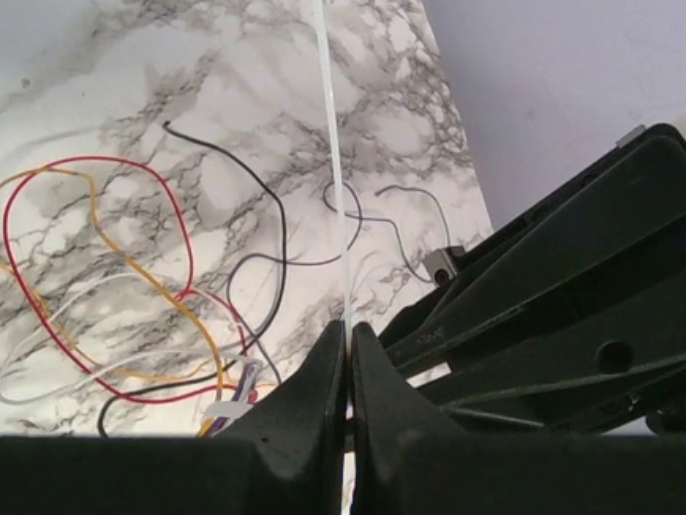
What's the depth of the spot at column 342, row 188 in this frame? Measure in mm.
Maybe 547 mm.
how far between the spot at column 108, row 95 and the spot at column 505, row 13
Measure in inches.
About 21.9 in, straight-line.
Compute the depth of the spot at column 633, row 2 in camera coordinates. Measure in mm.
The depth is 681 mm.
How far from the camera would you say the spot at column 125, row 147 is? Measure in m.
Around 0.387 m.
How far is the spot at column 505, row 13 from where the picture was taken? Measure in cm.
Approximately 76.5 cm.
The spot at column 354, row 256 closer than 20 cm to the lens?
No
